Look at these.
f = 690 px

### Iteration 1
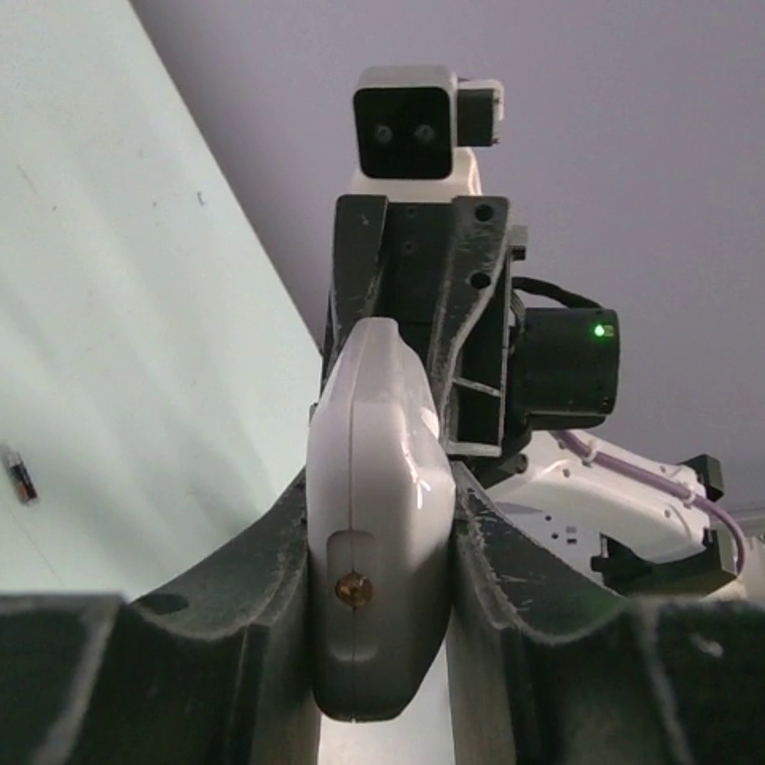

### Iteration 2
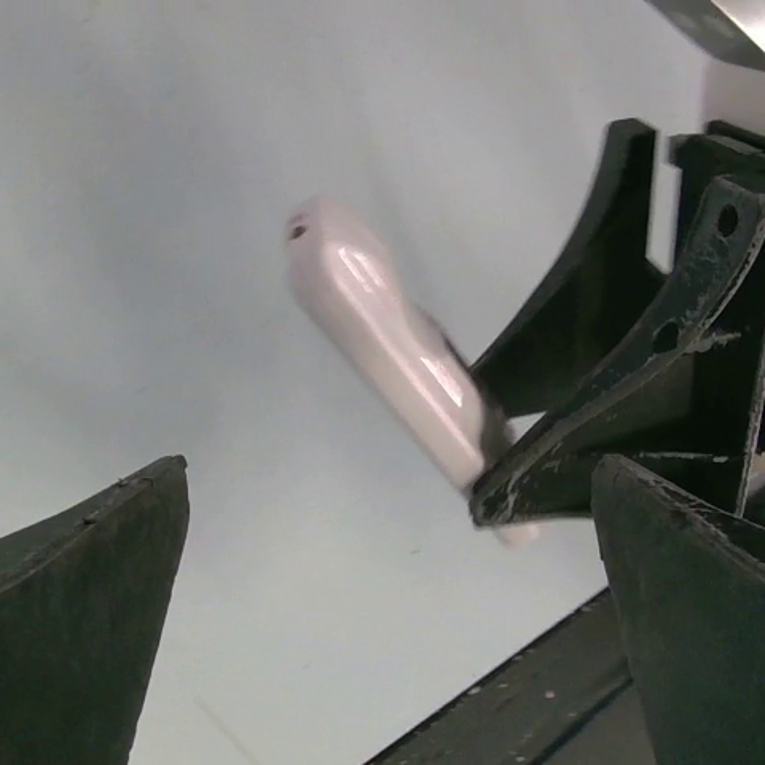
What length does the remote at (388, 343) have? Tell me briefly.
Looks like 92 mm.
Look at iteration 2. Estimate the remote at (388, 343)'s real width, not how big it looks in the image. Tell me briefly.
About 23 mm.
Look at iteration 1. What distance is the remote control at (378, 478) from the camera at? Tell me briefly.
99 mm from the camera.
